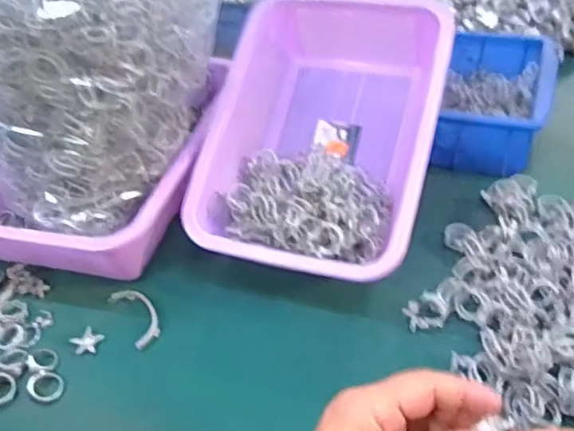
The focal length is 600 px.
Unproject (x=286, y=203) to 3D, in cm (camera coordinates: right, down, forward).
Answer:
(0.0, -1.0, 49.5)

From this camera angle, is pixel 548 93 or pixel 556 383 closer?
pixel 556 383

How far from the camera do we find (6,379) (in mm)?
463

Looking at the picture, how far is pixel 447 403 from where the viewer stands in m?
0.294

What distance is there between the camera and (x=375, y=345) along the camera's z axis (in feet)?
1.542

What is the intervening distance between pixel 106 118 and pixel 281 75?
21.2cm

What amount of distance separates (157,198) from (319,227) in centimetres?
14.3

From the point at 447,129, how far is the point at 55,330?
410 millimetres

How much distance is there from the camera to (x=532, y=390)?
40.6 centimetres

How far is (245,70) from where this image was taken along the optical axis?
55.6 cm

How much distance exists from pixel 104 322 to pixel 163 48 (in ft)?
0.760

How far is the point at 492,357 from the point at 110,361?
0.293m

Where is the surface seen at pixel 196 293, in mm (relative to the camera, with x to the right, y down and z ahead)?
(-80, 68, 526)

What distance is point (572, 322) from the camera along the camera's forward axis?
1.439 feet

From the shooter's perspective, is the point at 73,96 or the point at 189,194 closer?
the point at 73,96

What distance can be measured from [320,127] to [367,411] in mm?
354

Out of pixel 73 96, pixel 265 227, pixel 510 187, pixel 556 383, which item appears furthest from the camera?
pixel 510 187

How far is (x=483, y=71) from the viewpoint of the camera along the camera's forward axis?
0.683 metres

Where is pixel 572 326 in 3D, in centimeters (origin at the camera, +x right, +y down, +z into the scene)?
(20.9, 8.1, 43.7)

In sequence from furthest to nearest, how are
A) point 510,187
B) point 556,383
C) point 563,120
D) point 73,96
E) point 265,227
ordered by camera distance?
point 563,120, point 510,187, point 265,227, point 73,96, point 556,383

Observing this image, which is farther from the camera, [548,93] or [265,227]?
[548,93]

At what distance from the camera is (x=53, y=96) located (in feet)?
1.447

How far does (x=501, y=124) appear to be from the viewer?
569 mm
